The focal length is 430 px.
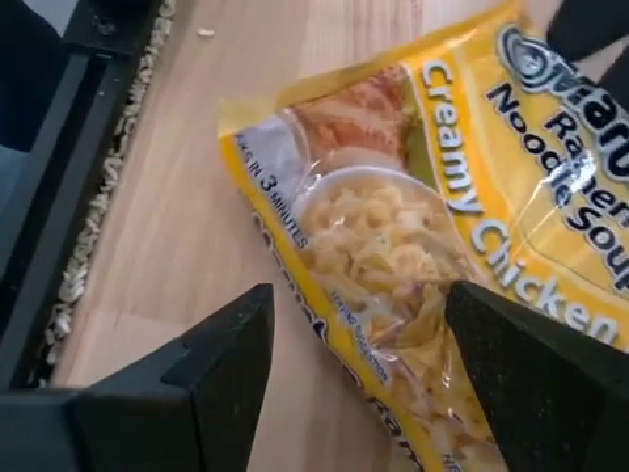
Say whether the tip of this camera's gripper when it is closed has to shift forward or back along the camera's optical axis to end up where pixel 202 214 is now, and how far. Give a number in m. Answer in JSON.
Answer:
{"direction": "forward", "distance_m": 0.023}

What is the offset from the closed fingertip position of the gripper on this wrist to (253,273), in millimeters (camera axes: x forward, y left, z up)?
(18, 32, 8)

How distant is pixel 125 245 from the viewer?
125 millimetres

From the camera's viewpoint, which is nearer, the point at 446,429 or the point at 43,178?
the point at 446,429

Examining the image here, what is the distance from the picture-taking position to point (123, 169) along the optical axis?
133 millimetres

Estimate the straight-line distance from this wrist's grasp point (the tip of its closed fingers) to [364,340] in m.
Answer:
0.01

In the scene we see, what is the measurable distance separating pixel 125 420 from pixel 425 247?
0.08m

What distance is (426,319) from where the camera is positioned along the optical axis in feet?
0.33

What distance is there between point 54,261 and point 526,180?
12.8 cm

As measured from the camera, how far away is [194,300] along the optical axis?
0.12 m

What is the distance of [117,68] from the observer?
0.14m

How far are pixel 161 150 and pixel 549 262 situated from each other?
0.378 feet

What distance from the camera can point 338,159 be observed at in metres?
0.11

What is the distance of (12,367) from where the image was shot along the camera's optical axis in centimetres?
11.1

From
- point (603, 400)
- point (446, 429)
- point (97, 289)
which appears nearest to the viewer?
point (603, 400)

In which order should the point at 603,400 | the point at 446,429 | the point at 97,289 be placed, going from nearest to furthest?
the point at 603,400 → the point at 446,429 → the point at 97,289

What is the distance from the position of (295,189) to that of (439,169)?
3.7 centimetres

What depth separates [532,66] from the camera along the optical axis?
0.377 ft

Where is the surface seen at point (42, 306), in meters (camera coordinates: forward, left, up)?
(0.117, 0.073, -0.019)

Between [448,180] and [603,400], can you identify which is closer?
[603,400]

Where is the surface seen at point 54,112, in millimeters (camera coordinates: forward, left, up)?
(134, 80, 38)

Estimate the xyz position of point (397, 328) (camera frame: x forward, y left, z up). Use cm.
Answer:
(10.0, -2.0, -2.2)

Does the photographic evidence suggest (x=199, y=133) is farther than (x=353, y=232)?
Yes

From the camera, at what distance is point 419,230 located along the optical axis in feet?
0.34

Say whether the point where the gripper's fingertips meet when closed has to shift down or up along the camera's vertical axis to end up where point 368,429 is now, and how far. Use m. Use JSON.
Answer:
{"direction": "down", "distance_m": 0.034}

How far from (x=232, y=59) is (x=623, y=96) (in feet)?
0.43

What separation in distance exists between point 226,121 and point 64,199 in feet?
0.18
